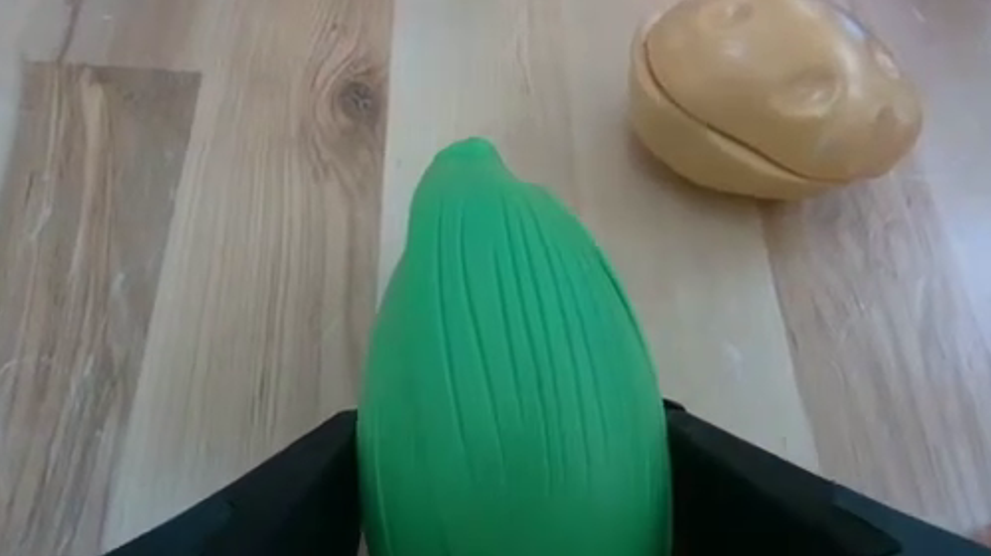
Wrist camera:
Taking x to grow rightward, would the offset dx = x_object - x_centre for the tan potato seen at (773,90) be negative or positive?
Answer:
positive
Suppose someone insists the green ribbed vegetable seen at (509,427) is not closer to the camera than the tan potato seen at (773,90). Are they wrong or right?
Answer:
wrong
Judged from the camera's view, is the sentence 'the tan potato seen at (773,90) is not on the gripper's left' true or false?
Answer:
true
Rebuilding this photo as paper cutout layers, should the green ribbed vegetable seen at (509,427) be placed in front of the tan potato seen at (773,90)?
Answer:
yes
